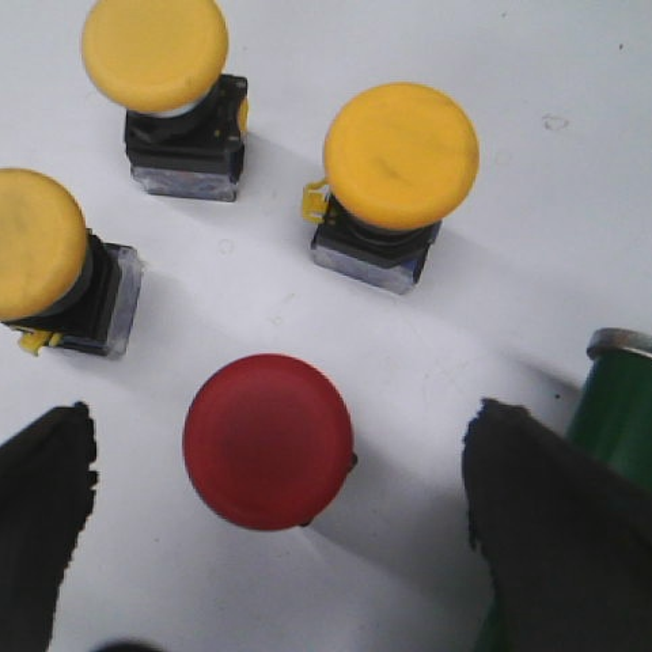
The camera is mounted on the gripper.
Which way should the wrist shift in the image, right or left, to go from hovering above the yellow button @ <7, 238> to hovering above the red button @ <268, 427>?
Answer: right
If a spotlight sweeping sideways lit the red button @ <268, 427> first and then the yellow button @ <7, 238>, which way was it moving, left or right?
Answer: left
